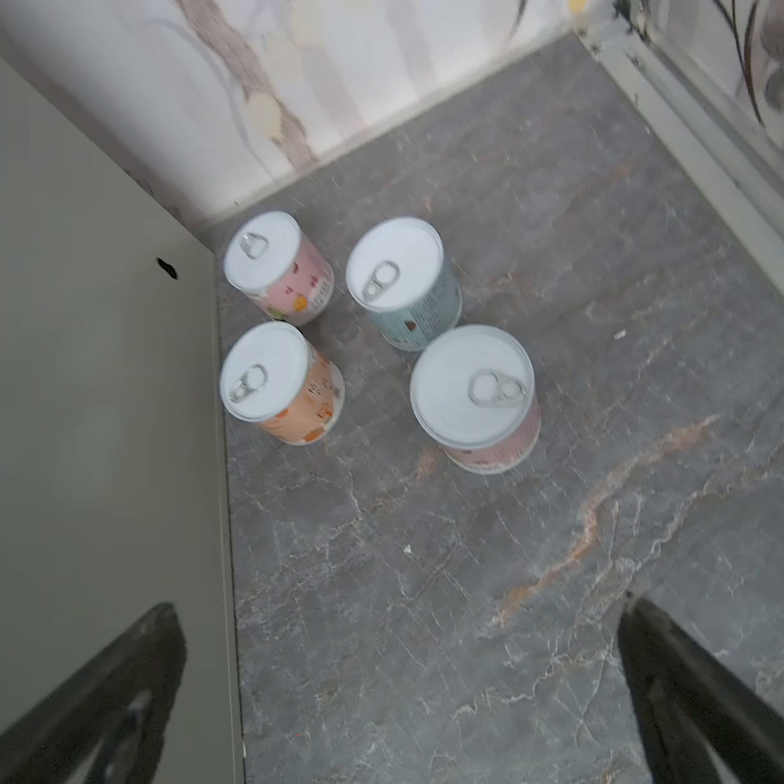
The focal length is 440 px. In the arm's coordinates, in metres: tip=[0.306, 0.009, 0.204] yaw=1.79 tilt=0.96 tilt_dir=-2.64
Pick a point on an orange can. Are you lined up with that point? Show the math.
Orange can: at (281, 385)
Where the gripper would land, going straight down: (526, 609)
Gap right in the image ≈ -0.146 m
Gap up in the image ≈ 0.137 m
Image right, in the arm's axes = (cos(yaw), sin(yaw)) = (cos(1.79), sin(1.79)) = (-0.217, 0.976)
Image up, in the arm's axes = (-sin(yaw), cos(yaw)) = (-0.976, -0.217)
Move = gap right × image right + gap up × image up = -0.146 × (-0.217, 0.976) + 0.137 × (-0.976, -0.217) = (-0.102, -0.172) m
Target = tip + move = (0.306, 0.009) + (-0.102, -0.172) = (0.204, -0.163) m
Length of the move = √((-0.102)² + (-0.172)²) = 0.200 m
Lined up (within 0.02 m)? 0.200 ≥ 0.02, so no
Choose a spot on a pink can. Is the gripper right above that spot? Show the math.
Pink can: at (277, 270)
Where the gripper would land, going straight down: (526, 609)
Gap right in the image ≈ -0.162 m
Gap up in the image ≈ 0.237 m
Image right, in the arm's axes = (cos(yaw), sin(yaw)) = (cos(1.79), sin(1.79)) = (-0.217, 0.976)
Image up, in the arm's axes = (-sin(yaw), cos(yaw)) = (-0.976, -0.217)
Move = gap right × image right + gap up × image up = -0.162 × (-0.217, 0.976) + 0.237 × (-0.976, -0.217) = (-0.196, -0.210) m
Target = tip + move = (0.306, 0.009) + (-0.196, -0.210) = (0.110, -0.201) m
Length of the move = √((-0.196)² + (-0.210)²) = 0.287 m
Lined up (within 0.02 m)? 0.287 ≥ 0.02, so no
